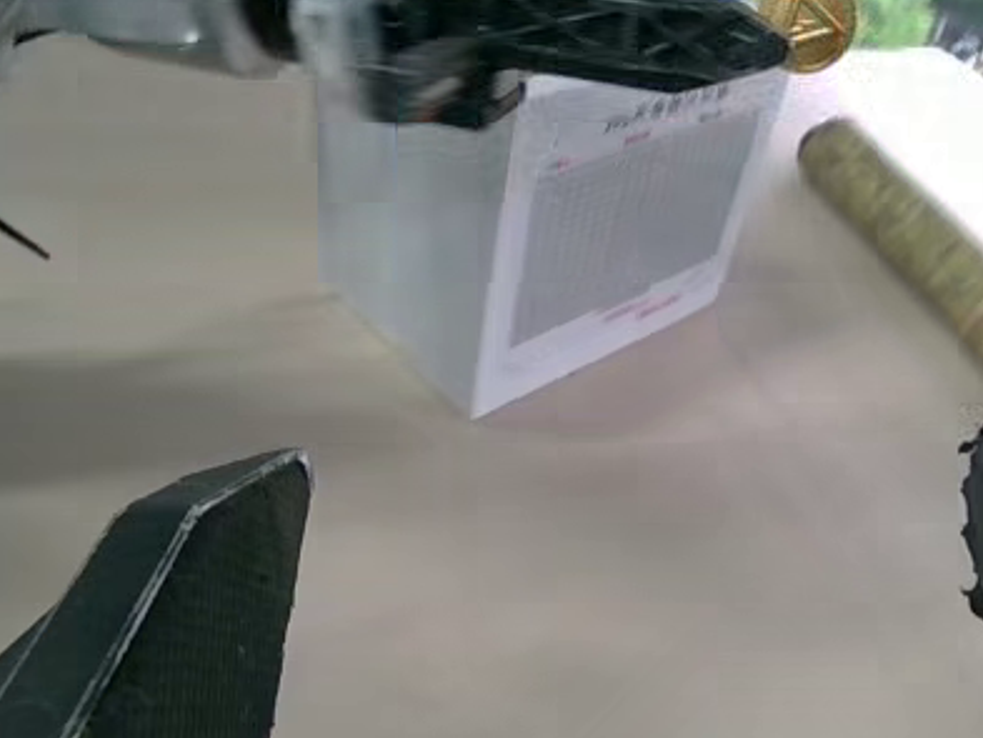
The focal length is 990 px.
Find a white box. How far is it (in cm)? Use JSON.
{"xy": [516, 251], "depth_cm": 36.3}
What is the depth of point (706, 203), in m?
0.437
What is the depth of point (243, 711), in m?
0.082
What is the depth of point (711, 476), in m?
0.404
